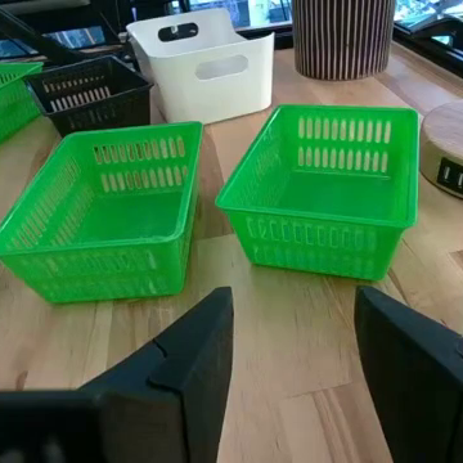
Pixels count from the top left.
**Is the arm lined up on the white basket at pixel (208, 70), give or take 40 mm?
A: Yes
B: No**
B

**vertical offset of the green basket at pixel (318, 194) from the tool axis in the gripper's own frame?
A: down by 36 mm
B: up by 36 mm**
A

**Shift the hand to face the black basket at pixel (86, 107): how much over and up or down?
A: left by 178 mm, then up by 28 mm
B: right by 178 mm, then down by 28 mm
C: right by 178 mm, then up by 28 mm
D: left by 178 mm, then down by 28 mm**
A

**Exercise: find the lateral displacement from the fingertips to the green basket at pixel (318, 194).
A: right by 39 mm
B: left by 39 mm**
A

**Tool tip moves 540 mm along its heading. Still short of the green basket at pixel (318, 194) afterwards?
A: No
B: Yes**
A

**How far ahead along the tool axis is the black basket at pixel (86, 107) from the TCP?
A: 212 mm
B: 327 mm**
B

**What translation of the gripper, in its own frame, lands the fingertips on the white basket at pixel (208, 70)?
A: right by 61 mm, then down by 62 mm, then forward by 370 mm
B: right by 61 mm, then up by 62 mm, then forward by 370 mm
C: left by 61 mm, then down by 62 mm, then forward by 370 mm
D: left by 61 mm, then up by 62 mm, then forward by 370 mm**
D

